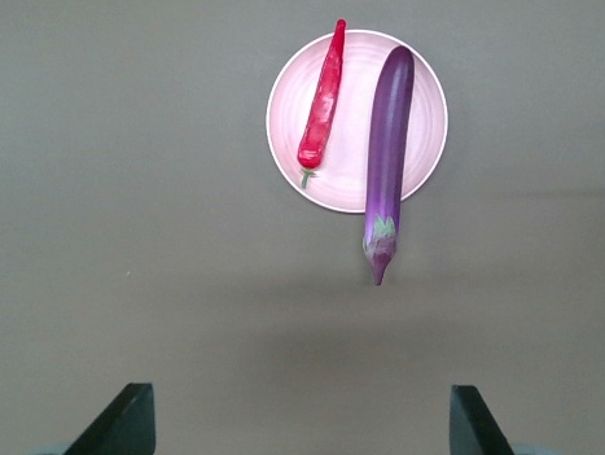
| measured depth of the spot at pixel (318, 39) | 53.5 centimeters. |
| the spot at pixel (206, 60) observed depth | 57.3 centimeters. |
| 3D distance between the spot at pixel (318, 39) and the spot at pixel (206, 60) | 13.2 centimeters. |
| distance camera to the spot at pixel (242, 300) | 60.4 centimeters. |
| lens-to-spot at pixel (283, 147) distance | 55.8 centimeters. |
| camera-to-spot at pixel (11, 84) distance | 60.1 centimeters. |
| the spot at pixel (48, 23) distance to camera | 58.7 centimeters. |
